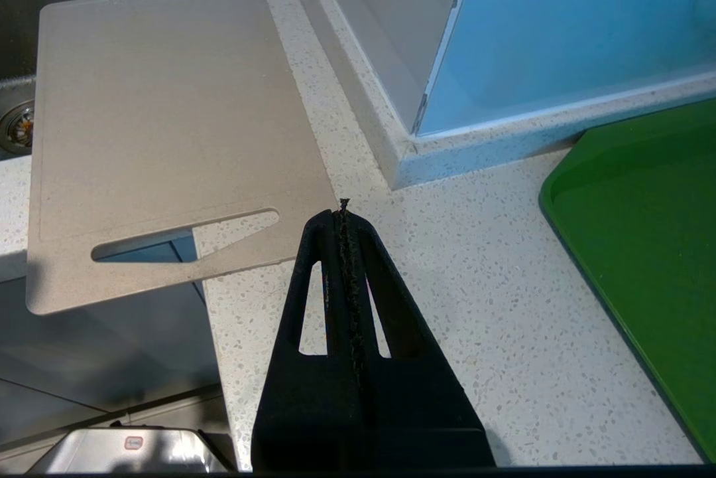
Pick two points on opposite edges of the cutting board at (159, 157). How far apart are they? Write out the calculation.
Actual size ≈ 26.4 cm
Endpoints: (32, 157), (320, 157)
Apparent size = 320 - 32 = 288 px
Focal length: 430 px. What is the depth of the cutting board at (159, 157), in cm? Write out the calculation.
Depth = focal length · actual size / apparent size = 430 · 26.4 / 288 = 39.4 cm
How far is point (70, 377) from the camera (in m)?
0.714
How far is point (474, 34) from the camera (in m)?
0.265
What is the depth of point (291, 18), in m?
0.473
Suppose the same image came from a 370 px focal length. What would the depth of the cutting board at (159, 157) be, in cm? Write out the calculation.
Depth = focal length · actual size / apparent size = 370 · 26.4 / 288 = 33.9 cm
